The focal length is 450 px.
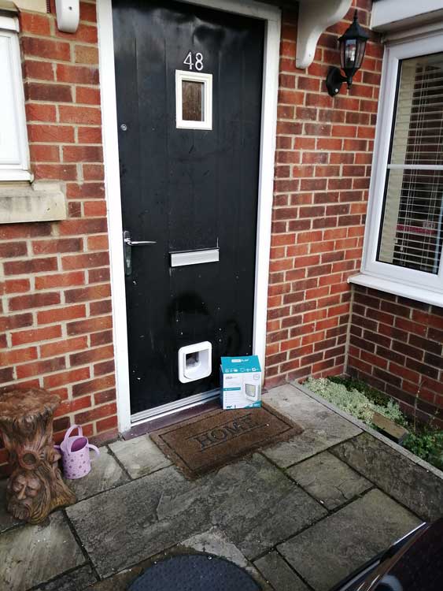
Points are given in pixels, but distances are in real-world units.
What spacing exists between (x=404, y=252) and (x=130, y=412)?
241 cm

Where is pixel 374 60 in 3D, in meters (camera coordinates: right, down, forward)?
(1.15, -1.76, 3.41)

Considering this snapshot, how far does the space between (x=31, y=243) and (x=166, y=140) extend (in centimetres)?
101

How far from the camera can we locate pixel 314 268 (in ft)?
11.8

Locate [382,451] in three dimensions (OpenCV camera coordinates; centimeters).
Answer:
(102, 99, 289)

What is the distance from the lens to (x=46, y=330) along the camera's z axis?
2516 mm

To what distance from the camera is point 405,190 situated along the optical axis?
11.6 ft

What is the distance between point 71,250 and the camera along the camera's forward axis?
2.50 m

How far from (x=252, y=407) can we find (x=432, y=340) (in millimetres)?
1403

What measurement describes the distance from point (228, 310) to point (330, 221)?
1084mm

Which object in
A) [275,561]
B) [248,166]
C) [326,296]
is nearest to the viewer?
[275,561]

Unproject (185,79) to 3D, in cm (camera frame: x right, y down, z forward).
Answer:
(-22, -130, 274)

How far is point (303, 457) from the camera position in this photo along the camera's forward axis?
280 centimetres

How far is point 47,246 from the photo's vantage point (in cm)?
242

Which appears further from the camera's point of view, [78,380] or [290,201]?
[290,201]

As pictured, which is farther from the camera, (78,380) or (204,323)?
(204,323)

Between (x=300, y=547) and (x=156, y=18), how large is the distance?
2.89 meters

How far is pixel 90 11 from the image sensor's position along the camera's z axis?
2.31 metres

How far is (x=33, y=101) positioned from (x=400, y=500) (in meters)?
2.83

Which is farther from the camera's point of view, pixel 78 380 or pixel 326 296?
pixel 326 296

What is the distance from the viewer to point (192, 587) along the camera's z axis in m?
1.95

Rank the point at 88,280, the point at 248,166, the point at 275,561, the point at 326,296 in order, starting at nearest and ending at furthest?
the point at 275,561 < the point at 88,280 < the point at 248,166 < the point at 326,296

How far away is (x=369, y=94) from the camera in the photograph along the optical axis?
3463 millimetres
